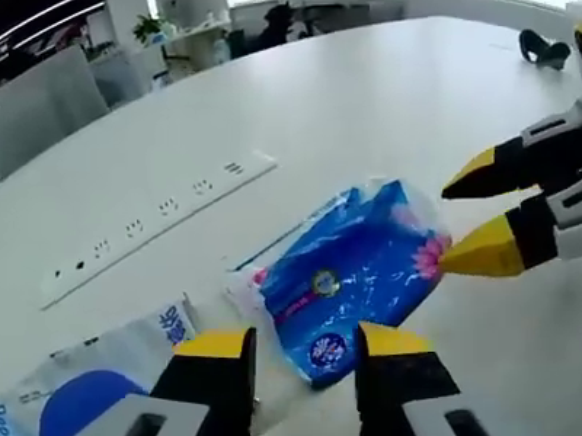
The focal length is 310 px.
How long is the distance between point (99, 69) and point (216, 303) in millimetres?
1634

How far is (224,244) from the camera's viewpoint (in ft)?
0.826

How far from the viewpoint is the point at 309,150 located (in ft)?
1.125

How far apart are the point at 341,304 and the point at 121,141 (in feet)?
1.616

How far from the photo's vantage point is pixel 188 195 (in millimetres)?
315

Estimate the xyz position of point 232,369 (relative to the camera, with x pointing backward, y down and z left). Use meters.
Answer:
(-0.083, 0.045, 0.017)

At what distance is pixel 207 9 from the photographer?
3767 millimetres

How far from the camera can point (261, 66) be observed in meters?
0.701

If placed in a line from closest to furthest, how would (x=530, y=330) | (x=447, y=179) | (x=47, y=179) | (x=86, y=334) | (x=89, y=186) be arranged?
1. (x=530, y=330)
2. (x=86, y=334)
3. (x=447, y=179)
4. (x=89, y=186)
5. (x=47, y=179)

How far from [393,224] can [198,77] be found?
2.389 ft

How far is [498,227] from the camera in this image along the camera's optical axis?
0.419 feet

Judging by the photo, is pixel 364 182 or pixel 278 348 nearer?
pixel 278 348

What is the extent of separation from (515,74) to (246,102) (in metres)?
0.566

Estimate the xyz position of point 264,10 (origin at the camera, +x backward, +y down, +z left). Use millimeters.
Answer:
(-2150, -1724, 232)

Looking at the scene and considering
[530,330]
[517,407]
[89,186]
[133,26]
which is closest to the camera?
[517,407]

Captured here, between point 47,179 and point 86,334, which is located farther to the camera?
point 47,179

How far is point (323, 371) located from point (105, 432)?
12.4 centimetres

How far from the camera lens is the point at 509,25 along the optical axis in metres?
1.298

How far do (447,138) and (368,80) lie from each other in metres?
0.240

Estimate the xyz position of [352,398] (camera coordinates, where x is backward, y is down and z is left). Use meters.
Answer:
(-0.145, 0.099, -0.033)

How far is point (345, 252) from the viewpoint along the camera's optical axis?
19.6 centimetres

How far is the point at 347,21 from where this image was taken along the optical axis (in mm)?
1952
